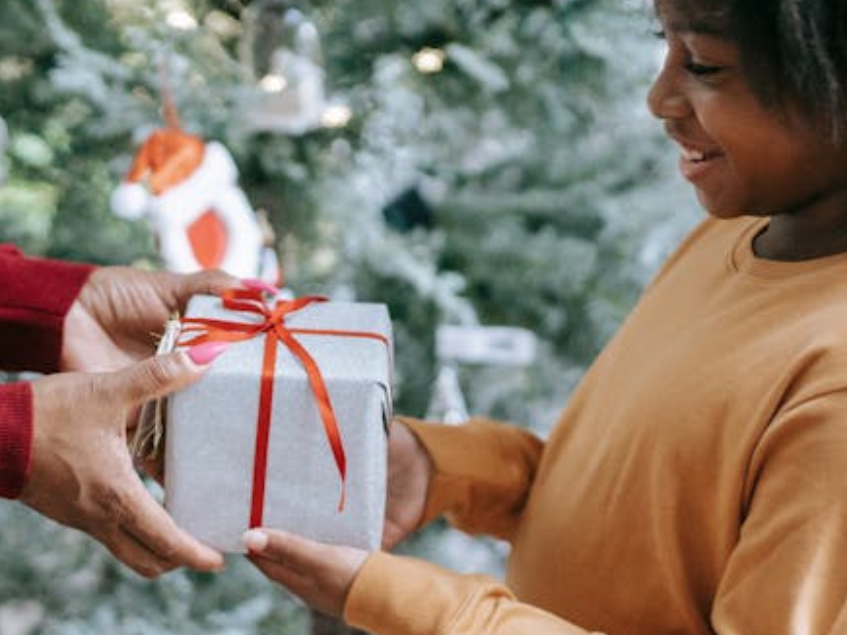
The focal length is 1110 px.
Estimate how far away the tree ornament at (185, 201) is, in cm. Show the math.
Opposite edges: (142, 140), (279, 284)
Actual span ≈ 21.5 cm
Span in pixels = √((279 - 142)² + (284 - 140)²) = 199 px
Depth = focal length · actual span / span in pixels = 1110 · 21.5 / 199 = 119.9 cm
